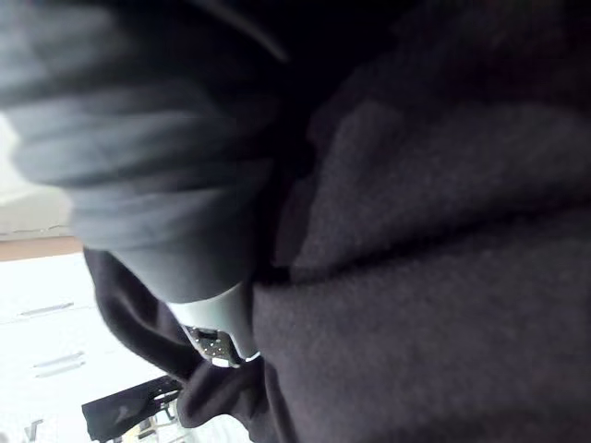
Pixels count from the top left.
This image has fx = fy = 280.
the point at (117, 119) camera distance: 6.2 cm.
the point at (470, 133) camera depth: 6.2 cm.
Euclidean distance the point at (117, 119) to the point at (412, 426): 10.1 cm.
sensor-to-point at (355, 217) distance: 7.6 cm.
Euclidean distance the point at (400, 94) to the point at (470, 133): 2.1 cm.
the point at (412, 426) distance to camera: 6.9 cm.
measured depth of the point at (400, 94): 7.3 cm.
